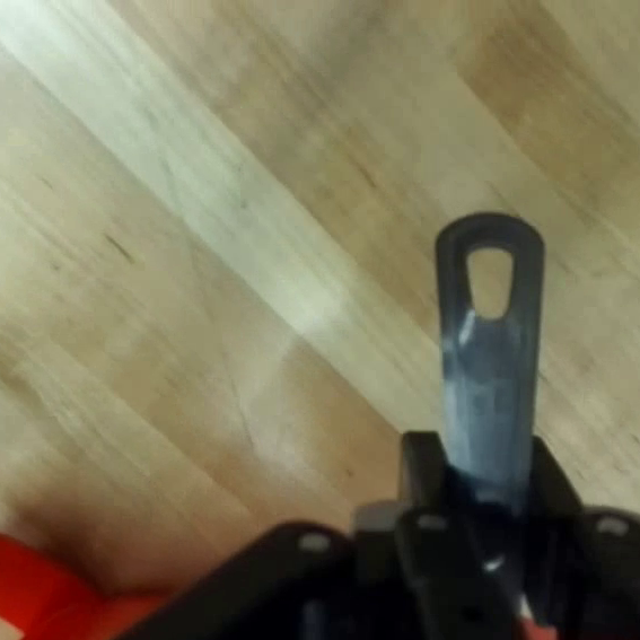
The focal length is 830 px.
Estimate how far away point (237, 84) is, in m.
0.215
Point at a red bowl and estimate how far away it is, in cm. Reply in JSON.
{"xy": [55, 637], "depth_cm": 24.7}
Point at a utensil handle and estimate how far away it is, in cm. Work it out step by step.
Position in the image: (492, 367)
Endpoints: (489, 212), (489, 503)
Apparent size = 503 - 212 = 291 px
True size ≈ 5.3 cm
Depth = focal length × true size / apparent size = 830 × 5.3 / 291 = 15.1 cm
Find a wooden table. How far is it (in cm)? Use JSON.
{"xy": [151, 371], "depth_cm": 24.4}
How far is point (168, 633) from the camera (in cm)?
9.9
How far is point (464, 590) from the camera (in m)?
0.102
